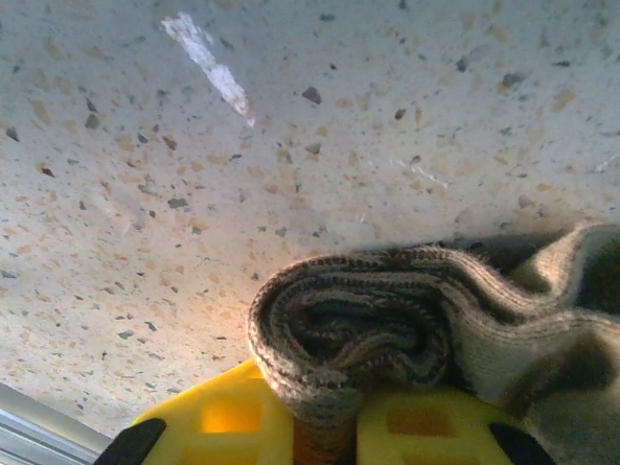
What's the range from the camera to the surface at (385, 432)?
Options: 0.037 m | 0.060 m
=> 0.060 m
What is the depth value of the brown-and-beige argyle knit sock at pixel (346, 327)?
Options: 0.044 m | 0.141 m | 0.079 m | 0.253 m
=> 0.079 m
What's the length of the vector from the brown-and-beige argyle knit sock at pixel (346, 327) to the pale speckled stone-look table at pixel (298, 102)?
Options: 0.077 m | 0.042 m
=> 0.042 m
Between the surface at (461, 306) and the surface at (273, 251), what's the distance?
Options: 0.038 m | 0.063 m | 0.103 m | 0.023 m
=> 0.038 m
Looking at this photo, is the surface at (273, 251) or the pale speckled stone-look table at pixel (298, 102) farther from where the picture was taken?
Options: the pale speckled stone-look table at pixel (298, 102) | the surface at (273, 251)
=> the surface at (273, 251)
Can you tell how far the surface at (82, 128) is from the camera?
Options: 0.071 m | 0.009 m | 0.017 m | 0.035 m
=> 0.071 m
How far do you reckon the surface at (385, 432) is from the surface at (323, 167)?
Options: 0.072 m | 0.043 m
=> 0.043 m
